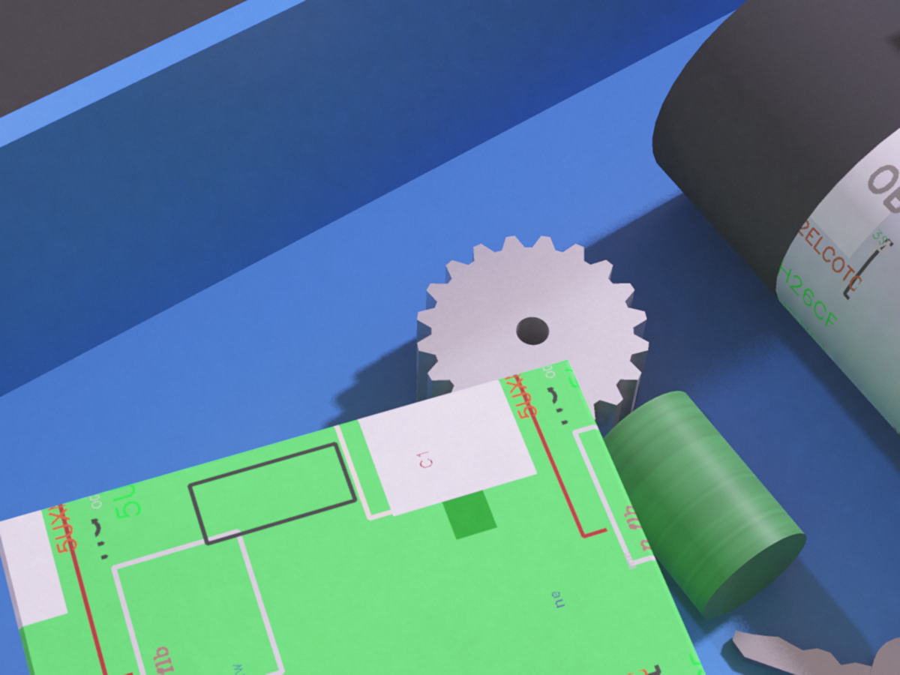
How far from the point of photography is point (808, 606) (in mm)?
365

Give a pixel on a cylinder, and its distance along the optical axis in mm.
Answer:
(701, 505), 349 mm

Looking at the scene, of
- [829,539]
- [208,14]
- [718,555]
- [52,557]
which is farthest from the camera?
[208,14]

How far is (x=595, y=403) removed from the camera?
36.2 cm

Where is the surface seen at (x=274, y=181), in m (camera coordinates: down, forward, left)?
(-0.031, 0.384, 0.035)

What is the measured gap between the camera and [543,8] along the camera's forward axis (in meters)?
0.39

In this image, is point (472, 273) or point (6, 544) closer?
point (6, 544)

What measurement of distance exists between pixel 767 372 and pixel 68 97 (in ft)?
0.50

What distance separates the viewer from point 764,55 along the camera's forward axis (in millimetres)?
364

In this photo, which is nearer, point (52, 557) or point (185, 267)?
point (52, 557)

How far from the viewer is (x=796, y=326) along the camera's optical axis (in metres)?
0.40

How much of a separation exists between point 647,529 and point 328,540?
8.1 centimetres

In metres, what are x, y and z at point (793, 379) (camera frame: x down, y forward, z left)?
(0.009, 0.391, -0.070)

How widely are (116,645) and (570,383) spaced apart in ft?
0.27

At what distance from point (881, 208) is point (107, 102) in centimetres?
14.0

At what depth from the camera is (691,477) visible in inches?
13.85

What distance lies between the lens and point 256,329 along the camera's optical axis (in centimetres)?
39.4

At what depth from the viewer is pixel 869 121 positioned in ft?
1.16
